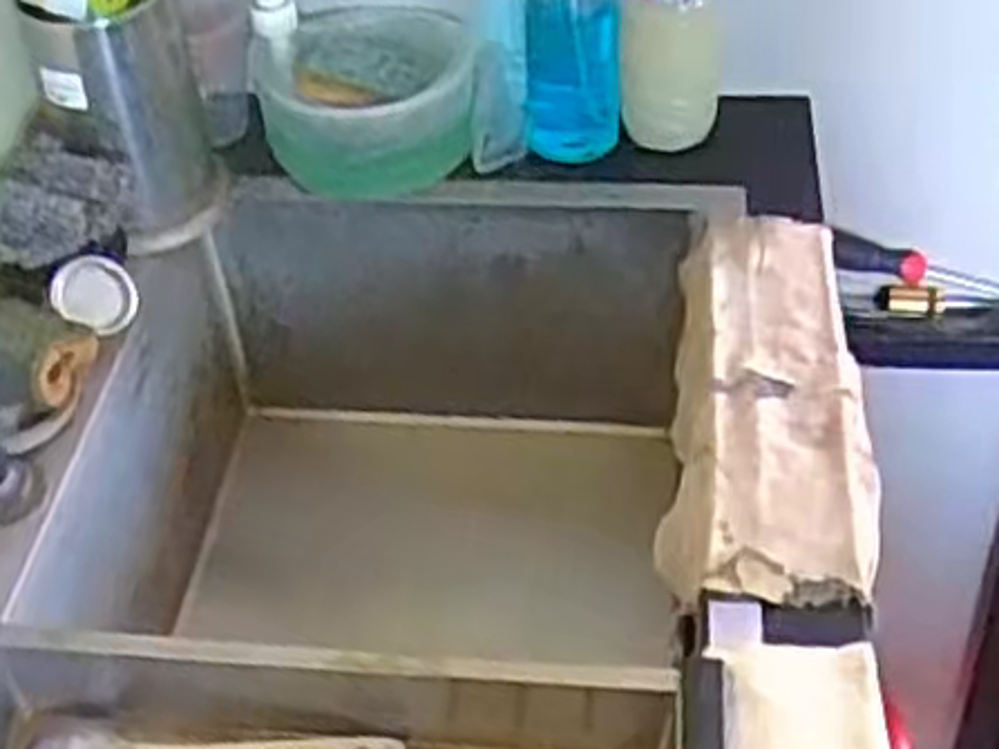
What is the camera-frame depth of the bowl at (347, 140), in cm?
97.5
